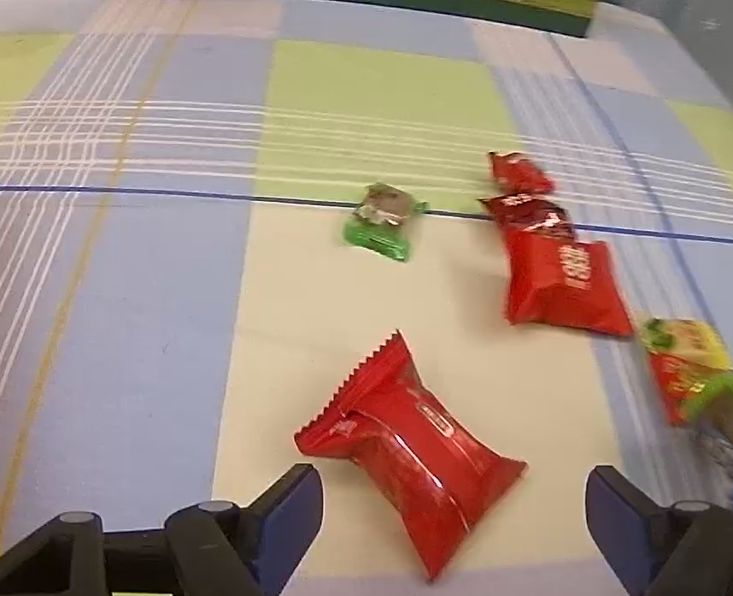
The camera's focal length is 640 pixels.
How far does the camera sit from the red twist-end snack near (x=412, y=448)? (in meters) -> ~0.185 m
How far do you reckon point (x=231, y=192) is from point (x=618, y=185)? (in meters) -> ~0.215 m
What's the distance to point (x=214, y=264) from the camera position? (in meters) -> ~0.263 m
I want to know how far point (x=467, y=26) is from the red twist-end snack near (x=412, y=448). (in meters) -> ~0.402 m
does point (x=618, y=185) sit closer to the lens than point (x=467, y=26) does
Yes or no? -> Yes
